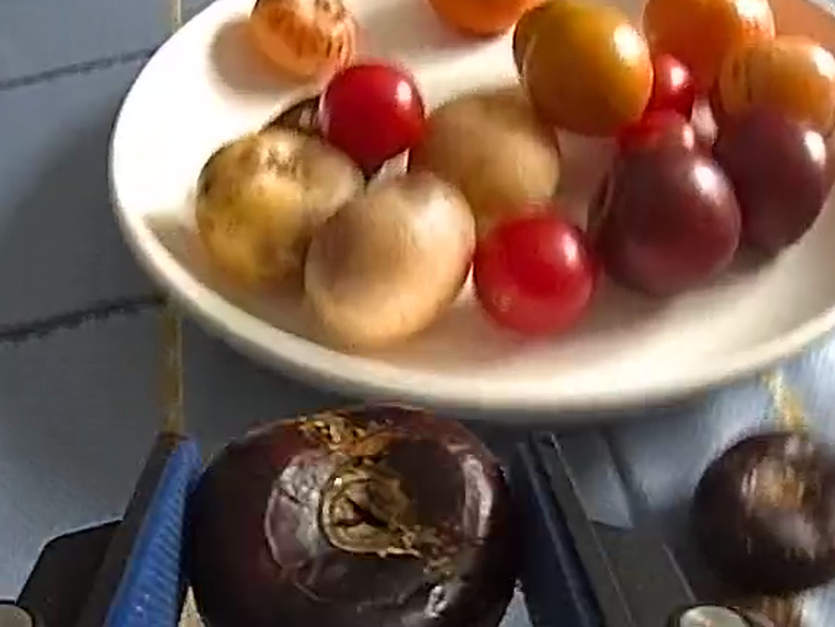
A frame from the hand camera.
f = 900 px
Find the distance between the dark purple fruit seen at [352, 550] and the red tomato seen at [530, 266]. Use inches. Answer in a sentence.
Measured in 3D, the distance from the dark purple fruit seen at [352, 550] to the red tomato seen at [530, 266] is 4.8 inches.
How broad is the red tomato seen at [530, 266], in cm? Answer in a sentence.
Edge to edge, the red tomato seen at [530, 266] spans 3.0 centimetres.
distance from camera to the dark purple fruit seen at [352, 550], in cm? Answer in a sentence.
Seen from the camera, the dark purple fruit seen at [352, 550] lies at a depth of 10.4 centimetres.
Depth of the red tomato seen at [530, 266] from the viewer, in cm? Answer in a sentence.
In this image, the depth of the red tomato seen at [530, 266] is roughly 21.2 centimetres.
